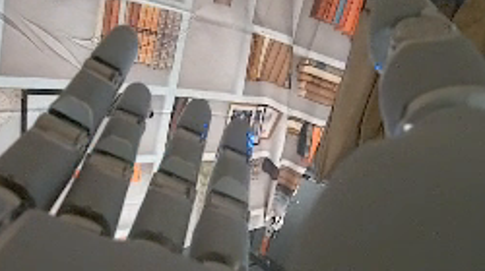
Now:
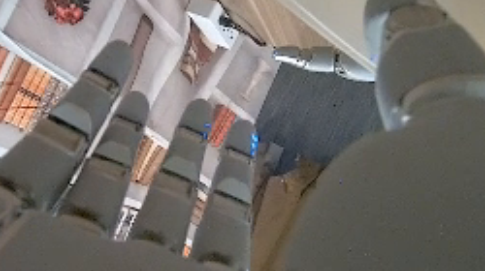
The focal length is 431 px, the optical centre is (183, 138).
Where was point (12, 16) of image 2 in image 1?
out of view
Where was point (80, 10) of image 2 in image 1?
out of view
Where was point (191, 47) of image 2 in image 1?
out of view
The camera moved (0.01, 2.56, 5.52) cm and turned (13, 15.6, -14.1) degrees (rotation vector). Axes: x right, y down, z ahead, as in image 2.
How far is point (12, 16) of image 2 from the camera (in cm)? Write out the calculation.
In image 1: out of view, so can't triangulate
Depth by eye ≈ 65.7 cm
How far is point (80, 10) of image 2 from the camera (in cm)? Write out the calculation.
In image 1: out of view, so can't triangulate
Depth by eye ≈ 74.1 cm
